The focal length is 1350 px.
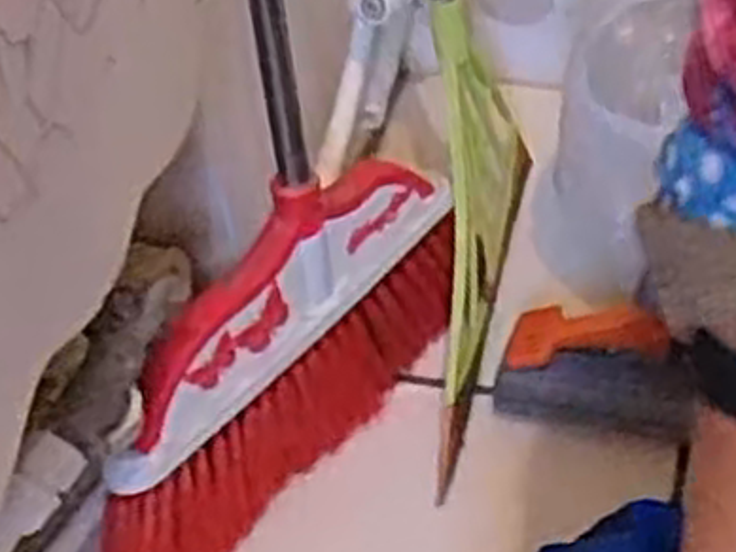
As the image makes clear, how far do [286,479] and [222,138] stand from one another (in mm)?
219

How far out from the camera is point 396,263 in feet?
2.925

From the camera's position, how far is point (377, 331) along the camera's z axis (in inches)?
35.63

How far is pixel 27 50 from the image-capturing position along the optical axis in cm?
50.8

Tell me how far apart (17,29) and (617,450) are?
504 millimetres

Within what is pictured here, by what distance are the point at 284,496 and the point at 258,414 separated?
2.81 inches

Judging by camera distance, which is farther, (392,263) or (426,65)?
(426,65)

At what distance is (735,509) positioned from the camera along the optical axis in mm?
431

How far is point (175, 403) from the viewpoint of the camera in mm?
815

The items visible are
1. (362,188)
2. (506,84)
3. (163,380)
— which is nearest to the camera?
(163,380)

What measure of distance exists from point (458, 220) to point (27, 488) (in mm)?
369

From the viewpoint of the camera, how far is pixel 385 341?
3.001 feet

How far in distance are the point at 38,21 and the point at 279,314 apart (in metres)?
0.352

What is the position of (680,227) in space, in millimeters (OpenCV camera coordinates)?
(89, -14, 382)

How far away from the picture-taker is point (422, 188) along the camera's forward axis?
0.901 meters

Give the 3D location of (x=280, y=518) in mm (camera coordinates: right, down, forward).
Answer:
(-52, 152, 880)

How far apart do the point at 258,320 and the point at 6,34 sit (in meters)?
0.347

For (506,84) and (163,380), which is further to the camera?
(506,84)

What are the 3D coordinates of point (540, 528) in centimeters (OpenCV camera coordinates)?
(10.8, 15.9, 85.6)

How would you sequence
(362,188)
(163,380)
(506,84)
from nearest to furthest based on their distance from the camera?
(163,380) < (362,188) < (506,84)

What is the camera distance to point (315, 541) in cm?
86.8

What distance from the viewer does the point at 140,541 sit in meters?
0.813

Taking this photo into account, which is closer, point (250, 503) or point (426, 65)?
point (250, 503)
